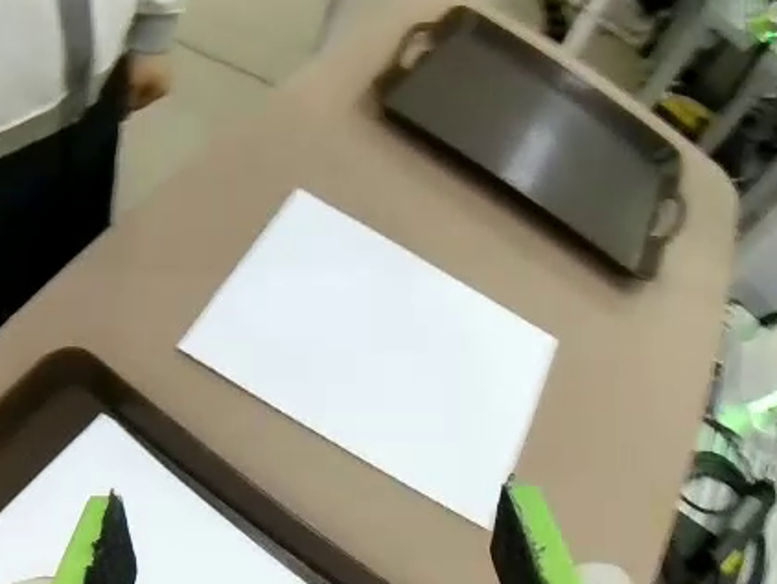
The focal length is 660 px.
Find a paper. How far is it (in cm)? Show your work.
Position in the image: (330, 323)
Edges: (235, 267), (524, 437)
Size in the image = √((524 − 235)² + (437 − 267)²) = 335 px
Real size ≈ 30.2 cm
Depth = focal length × real size ÷ size in the image = 660 × 30.2 ÷ 335 = 59.5 cm
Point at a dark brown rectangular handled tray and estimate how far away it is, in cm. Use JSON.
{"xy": [69, 387], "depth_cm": 49.1}
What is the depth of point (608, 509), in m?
0.559
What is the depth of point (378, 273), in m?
0.618
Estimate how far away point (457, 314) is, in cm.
61.9
